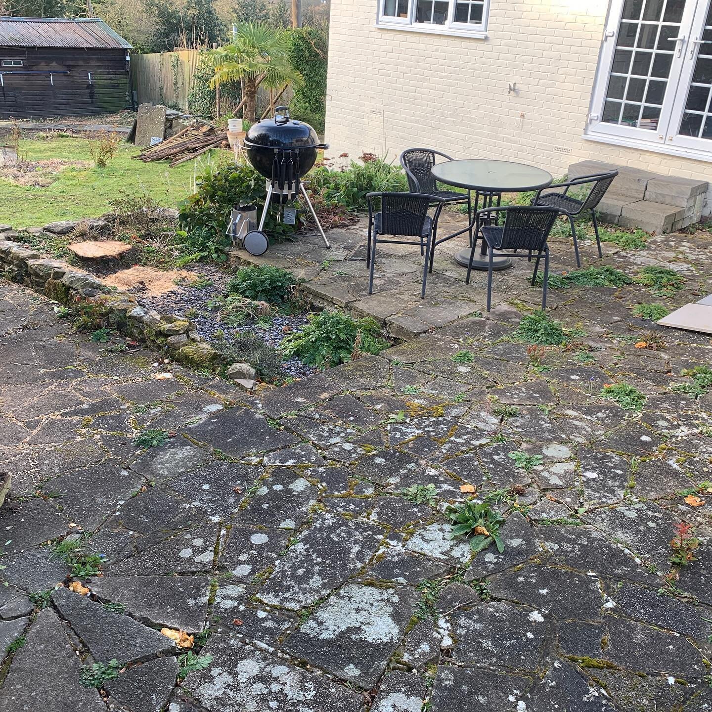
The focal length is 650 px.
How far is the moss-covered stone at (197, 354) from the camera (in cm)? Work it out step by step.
Opposite edges: (175, 354), (219, 355)
Actual size ≈ 33.0 cm
Size in pixels = √((219 − 175)² + (355 − 354)²) = 44 px
Depth = focal length × actual size ÷ size in pixels = 650 × 33.0 ÷ 44 = 487.5 cm
